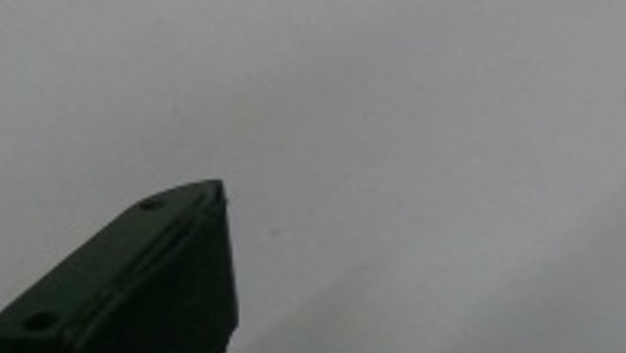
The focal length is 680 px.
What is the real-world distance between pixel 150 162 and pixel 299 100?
3.4cm

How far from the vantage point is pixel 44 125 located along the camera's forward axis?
0.529 ft

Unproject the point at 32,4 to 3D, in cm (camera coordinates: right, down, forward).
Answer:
(-6.8, -4.3, 18.3)

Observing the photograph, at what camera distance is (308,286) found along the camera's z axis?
0.437 feet

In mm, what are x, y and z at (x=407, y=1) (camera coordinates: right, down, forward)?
(25, -45, 172)

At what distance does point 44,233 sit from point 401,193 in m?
0.07

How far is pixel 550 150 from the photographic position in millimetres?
143

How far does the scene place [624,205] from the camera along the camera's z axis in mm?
134

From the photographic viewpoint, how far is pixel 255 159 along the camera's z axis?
5.92 inches

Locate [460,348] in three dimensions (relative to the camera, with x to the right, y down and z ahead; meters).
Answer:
(0.027, 0.032, 0.123)

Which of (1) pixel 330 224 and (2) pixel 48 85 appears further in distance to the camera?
(2) pixel 48 85

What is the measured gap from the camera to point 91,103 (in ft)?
0.54

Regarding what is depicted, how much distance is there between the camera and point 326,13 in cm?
17.2

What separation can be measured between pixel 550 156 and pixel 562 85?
0.070 feet

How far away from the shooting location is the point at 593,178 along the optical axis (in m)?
0.14

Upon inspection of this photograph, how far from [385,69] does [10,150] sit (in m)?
0.08

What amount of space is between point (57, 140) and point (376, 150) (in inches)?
2.70

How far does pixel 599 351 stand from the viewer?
0.12 m

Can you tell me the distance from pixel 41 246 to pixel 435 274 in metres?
0.08

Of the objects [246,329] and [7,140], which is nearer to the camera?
[246,329]

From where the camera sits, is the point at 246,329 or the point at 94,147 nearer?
the point at 246,329
